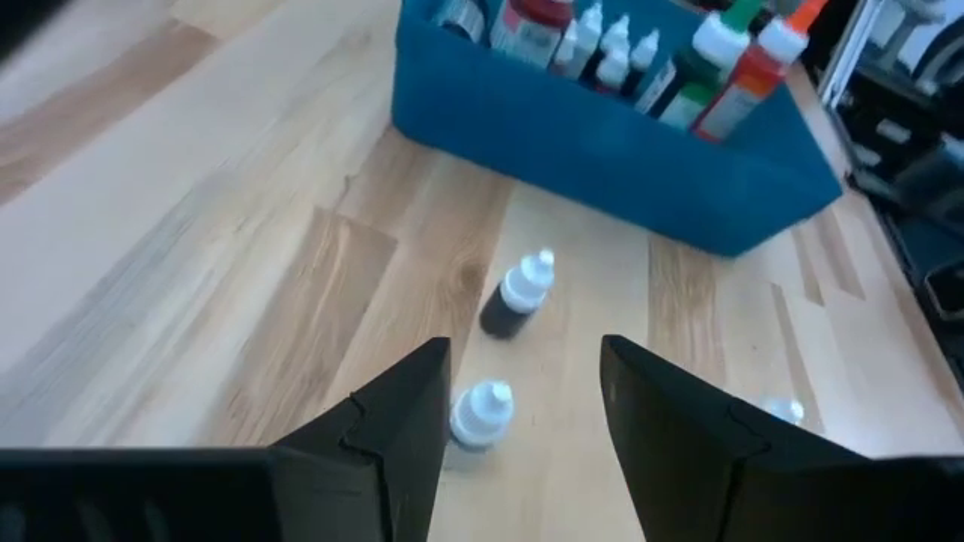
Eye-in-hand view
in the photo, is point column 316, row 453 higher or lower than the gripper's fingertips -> lower
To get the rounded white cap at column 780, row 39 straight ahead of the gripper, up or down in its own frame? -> up
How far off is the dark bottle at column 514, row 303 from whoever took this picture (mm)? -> 196 millimetres
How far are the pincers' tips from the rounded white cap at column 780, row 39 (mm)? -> 314 millimetres
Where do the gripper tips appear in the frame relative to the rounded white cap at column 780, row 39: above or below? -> below
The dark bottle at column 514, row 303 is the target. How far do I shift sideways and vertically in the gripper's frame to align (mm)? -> 1 millimetre right; 22 millimetres down
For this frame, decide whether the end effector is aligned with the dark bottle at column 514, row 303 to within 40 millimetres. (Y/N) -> Y
